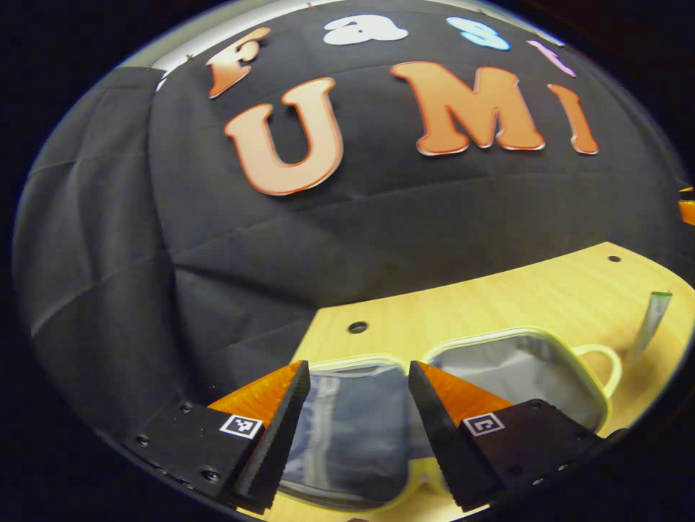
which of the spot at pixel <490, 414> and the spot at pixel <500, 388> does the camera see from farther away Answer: the spot at pixel <500, 388>
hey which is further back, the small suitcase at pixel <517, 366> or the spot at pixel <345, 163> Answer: The spot at pixel <345, 163>, by depth.
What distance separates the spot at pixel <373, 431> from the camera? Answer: Roughly 205 mm.
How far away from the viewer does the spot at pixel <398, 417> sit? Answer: Roughly 218 mm from the viewpoint.
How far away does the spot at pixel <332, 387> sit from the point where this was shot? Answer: Around 300 mm.
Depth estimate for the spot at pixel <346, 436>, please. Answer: Looks like 205 mm.
